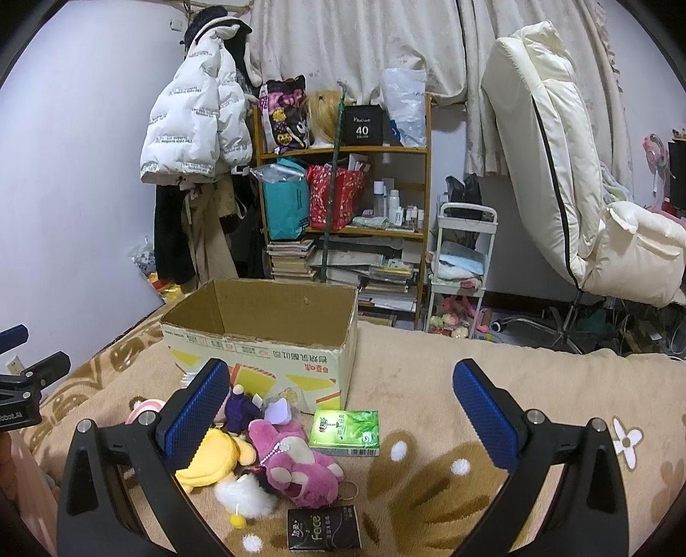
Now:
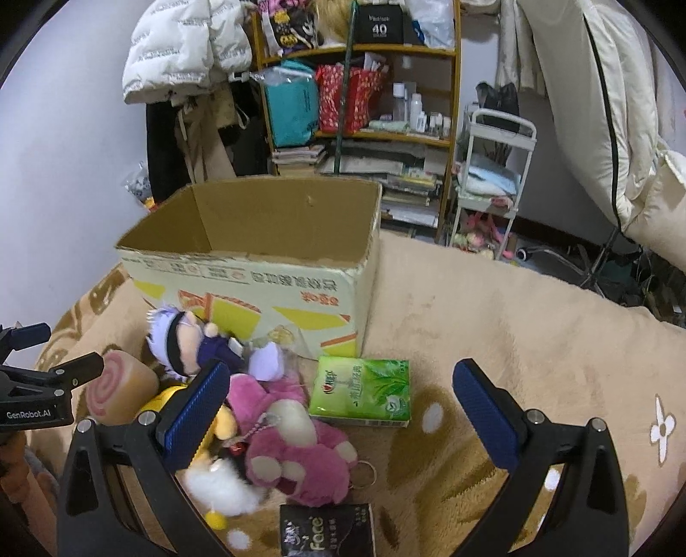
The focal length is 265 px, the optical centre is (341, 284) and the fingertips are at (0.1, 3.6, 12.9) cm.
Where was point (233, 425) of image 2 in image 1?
[253, 455]
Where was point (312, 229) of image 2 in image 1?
[307, 322]
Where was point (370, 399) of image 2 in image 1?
[351, 435]
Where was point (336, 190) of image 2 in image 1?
[325, 294]
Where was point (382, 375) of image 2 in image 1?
[359, 419]
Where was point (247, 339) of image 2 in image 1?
[261, 398]
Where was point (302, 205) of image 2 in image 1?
[300, 303]
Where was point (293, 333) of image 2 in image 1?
[297, 393]
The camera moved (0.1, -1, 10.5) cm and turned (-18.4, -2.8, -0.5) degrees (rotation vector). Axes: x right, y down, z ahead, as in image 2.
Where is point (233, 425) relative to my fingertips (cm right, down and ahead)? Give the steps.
Match in image 1: (253, 455)
Lens distortion: too large to triangulate
Depth by eye ≈ 17.1 cm
Right of the camera ≈ -8.4 cm
Down from the camera ≈ 10.9 cm
From the fingertips = (right, down, depth) - fingertips = (-8.4, 10.9, 17.1) - (0.1, 3.6, 12.9) = (-8.5, 7.3, 4.2) cm
Between the fingers? no
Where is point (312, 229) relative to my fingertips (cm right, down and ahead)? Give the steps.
Match in image 1: (307, 322)
Lens distortion: small
With the camera's turn undone = (307, 322) rotated by (18.4, 2.8, 0.5) degrees = (320, 236)
Disparity in x = 320 - 312 = 8 px, too small to triangulate
Depth by eye ≈ 30.5 cm
Right of the camera = (x - centre x) × depth / focal length = (312 - 341) × 30.5 / 265 = -3.3 cm
Down from the camera = (y - centre y) × depth / focal length = (229 - 284) × 30.5 / 265 = -6.3 cm
From the fingertips = (right, down, depth) - fingertips = (-3.3, -6.3, 30.5) - (0.1, 3.6, 12.9) = (-3.4, -9.9, 17.6) cm
Between the fingers? no
